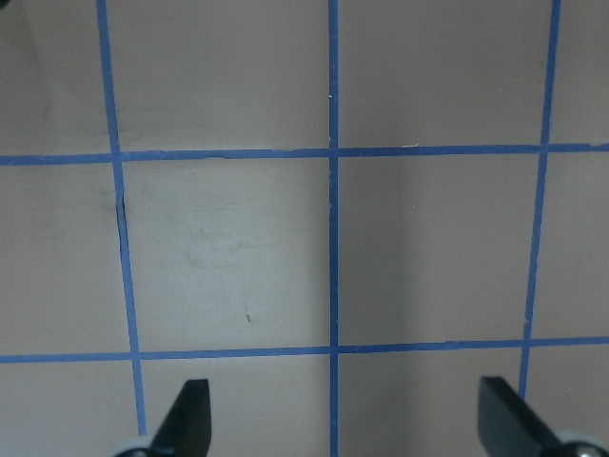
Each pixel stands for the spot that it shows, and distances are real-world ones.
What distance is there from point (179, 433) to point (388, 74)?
0.444 m

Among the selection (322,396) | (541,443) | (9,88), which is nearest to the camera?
(541,443)

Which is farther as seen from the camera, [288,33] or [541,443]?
[288,33]

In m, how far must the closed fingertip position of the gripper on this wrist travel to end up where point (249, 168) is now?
0.365

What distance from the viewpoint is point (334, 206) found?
19.93 inches

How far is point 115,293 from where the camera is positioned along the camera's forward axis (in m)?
0.516

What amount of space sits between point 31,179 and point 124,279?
14.9 centimetres

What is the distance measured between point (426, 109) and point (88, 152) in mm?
376

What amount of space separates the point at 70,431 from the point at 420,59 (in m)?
0.611

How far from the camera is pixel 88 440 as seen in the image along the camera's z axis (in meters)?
0.552

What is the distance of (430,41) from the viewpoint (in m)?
0.475

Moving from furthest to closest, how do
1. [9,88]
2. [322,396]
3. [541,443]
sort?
[322,396] → [9,88] → [541,443]

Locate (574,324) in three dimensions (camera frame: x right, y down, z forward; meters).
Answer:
(0.330, 0.120, 0.546)

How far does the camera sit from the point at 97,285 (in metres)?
0.513

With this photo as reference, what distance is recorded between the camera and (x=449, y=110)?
0.490m

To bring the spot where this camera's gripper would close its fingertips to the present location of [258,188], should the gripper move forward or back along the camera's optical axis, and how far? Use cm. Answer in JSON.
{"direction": "forward", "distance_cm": 33.9}

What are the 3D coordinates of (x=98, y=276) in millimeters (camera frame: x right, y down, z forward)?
(-244, 57, 511)

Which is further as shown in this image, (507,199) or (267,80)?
(507,199)

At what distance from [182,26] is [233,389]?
0.423 metres

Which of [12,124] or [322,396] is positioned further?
[322,396]

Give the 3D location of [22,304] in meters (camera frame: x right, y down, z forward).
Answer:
(-0.336, 0.090, 0.514)

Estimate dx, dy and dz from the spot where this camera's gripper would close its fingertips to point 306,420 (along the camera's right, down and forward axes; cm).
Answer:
(-1.4, 18.6, 39.7)

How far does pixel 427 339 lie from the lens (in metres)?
0.542

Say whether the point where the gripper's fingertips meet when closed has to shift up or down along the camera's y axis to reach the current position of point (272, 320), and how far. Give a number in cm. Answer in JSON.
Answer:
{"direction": "down", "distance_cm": 5.3}

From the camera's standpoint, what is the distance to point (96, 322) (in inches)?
20.55

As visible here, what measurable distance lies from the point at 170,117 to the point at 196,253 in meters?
0.155

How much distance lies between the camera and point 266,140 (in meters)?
0.489
